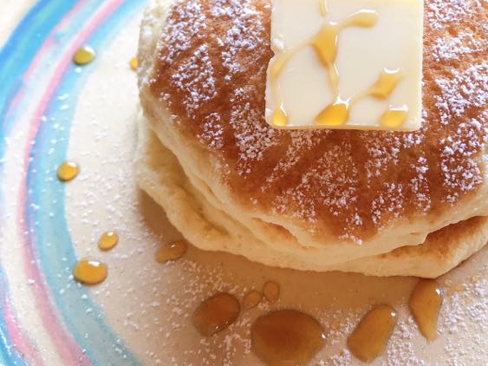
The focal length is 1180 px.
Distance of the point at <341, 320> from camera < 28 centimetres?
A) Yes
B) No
B
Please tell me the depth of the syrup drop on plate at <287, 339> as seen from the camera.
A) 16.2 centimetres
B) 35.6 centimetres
B
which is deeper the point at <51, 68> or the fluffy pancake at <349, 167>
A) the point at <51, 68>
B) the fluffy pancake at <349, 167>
A
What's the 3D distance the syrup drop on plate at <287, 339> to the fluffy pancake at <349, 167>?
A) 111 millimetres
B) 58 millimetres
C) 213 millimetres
B
